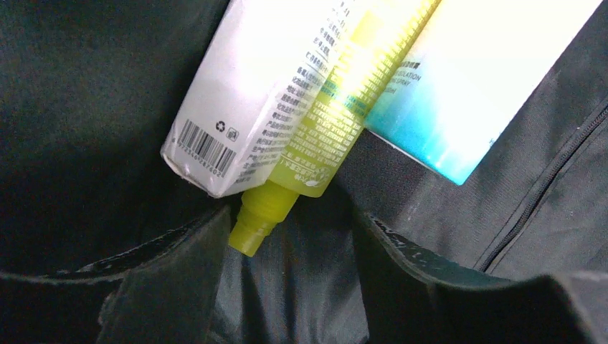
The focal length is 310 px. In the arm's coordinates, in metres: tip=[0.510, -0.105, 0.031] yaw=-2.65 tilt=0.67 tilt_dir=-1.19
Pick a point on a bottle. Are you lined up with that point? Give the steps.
Bottle: pixel (385, 34)
Where the gripper would land if it went straight down: (290, 210)
Error right in the image ≈ 0.033 m
Error up in the image ≈ 0.076 m
Image right, in the arm's axes = (cos(yaw), sin(yaw)) = (cos(-2.65), sin(-2.65)) = (-0.882, -0.472)
Image up, in the arm's axes = (-sin(yaw), cos(yaw)) = (0.472, -0.882)
Move = error right × image right + error up × image up = 0.033 × (-0.882, -0.472) + 0.076 × (0.472, -0.882) = (0.007, -0.083) m
New position = tip + move = (0.510, -0.105) + (0.007, -0.083) = (0.517, -0.188) m
Distance to move = √(0.007² + (-0.083)²) = 0.083 m
Lined up (within 0.02 m)? 0.083 ≥ 0.02, so no
